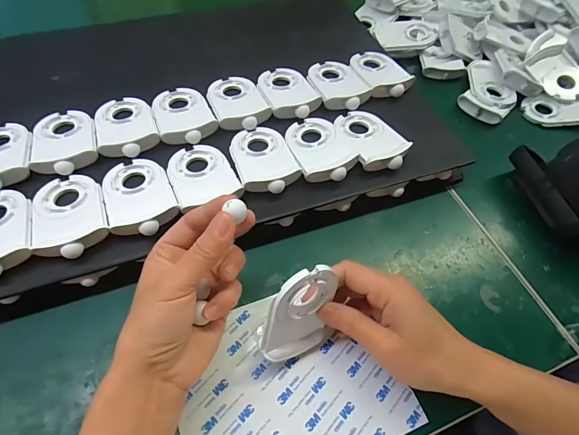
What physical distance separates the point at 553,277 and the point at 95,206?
0.428 m

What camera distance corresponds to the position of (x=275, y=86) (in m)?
0.425

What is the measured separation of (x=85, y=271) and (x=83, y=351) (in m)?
0.064

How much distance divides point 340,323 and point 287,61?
0.332 metres

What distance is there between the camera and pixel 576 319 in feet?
1.075

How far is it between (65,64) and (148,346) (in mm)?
384

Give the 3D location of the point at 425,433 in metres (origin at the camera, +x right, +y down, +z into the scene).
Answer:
(0.101, 0.161, 0.273)

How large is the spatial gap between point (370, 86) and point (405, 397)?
0.322m

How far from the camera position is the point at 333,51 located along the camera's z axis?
0.470 metres

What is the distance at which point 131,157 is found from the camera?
1.180 feet

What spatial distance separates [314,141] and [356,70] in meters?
0.133

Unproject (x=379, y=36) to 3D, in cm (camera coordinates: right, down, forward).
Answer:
(12.9, -26.1, 52.9)

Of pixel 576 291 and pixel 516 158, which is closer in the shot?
pixel 576 291

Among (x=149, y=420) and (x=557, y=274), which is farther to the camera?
(x=557, y=274)

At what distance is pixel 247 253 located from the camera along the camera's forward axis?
1.149 ft

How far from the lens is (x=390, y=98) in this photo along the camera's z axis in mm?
439

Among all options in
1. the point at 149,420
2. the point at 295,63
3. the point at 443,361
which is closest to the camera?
the point at 149,420

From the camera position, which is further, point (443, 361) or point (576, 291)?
point (576, 291)

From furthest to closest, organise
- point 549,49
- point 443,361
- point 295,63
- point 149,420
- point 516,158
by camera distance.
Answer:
1. point 549,49
2. point 295,63
3. point 516,158
4. point 443,361
5. point 149,420

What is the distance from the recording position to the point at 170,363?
22.2 centimetres

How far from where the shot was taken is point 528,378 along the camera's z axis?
256 millimetres

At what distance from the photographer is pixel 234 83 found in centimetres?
42.6

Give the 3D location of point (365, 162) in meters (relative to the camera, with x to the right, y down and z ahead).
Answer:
(0.075, -0.054, 0.360)
